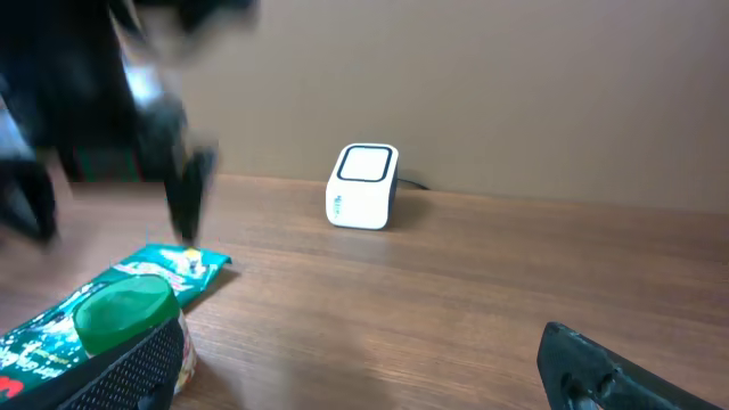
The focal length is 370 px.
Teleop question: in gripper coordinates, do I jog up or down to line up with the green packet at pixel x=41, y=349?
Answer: Go down.
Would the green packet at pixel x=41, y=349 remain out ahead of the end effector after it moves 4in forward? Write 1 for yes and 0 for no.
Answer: 1
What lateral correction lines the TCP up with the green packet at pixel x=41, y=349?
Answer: For the green packet at pixel x=41, y=349: 11.1in left.
